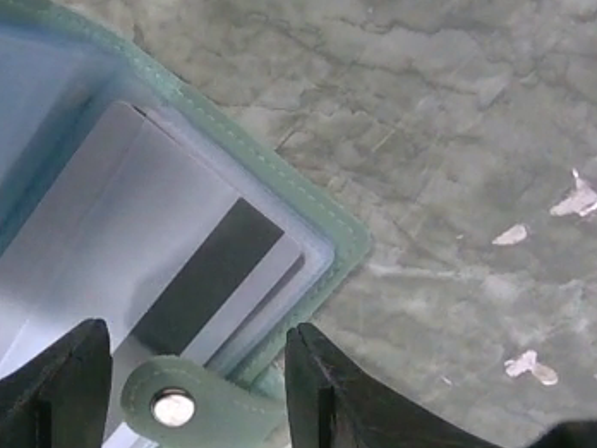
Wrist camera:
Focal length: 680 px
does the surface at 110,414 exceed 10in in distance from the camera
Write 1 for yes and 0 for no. 0
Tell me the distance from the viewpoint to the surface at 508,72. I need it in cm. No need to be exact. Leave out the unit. 16
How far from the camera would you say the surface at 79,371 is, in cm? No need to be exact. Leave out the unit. 12
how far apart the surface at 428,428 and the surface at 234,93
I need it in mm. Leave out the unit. 100
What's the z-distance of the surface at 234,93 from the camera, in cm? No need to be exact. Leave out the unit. 16
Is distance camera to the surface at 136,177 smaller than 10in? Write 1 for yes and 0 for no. 1
